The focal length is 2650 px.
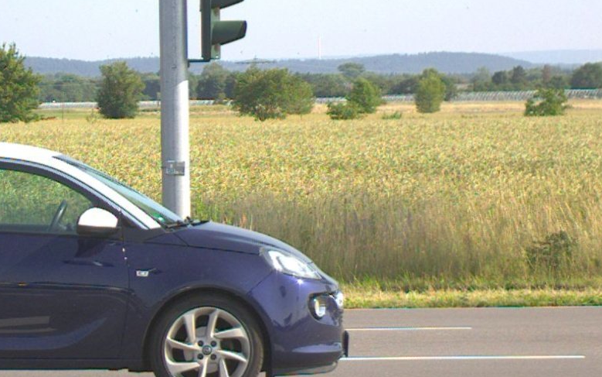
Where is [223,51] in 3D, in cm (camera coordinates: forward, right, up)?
(2588, -76, 133)

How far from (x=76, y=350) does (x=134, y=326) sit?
0.36m

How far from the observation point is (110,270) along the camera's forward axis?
1441 centimetres

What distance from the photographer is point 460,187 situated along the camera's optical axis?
41.3 meters

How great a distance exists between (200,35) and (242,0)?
533 mm

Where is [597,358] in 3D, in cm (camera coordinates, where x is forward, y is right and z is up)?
(1791, 199, -113)

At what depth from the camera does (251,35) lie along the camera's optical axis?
25.7 meters

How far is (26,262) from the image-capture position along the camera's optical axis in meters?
14.4

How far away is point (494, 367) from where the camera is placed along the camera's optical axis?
17.3 meters

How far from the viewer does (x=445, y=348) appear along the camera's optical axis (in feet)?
62.3

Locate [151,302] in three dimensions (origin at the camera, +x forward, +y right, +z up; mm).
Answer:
(14545, -819, -621)

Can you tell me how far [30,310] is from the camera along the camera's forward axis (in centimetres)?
1438

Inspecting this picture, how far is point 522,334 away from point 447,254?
14.0 m

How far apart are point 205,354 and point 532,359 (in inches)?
159

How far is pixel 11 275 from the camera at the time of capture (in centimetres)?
1442

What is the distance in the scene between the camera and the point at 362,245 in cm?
3454

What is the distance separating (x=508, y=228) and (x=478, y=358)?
19.4 metres
